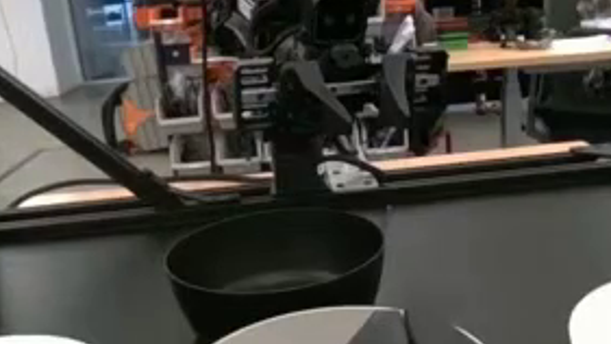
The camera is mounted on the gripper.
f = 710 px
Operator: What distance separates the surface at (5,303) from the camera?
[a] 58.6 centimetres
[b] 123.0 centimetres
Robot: [a] 58.6 centimetres
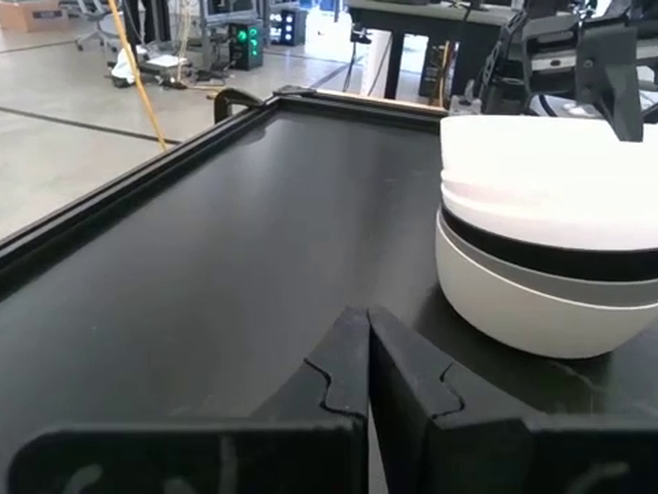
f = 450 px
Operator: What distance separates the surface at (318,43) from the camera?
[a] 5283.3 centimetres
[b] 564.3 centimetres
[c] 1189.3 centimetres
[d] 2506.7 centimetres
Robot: [b] 564.3 centimetres
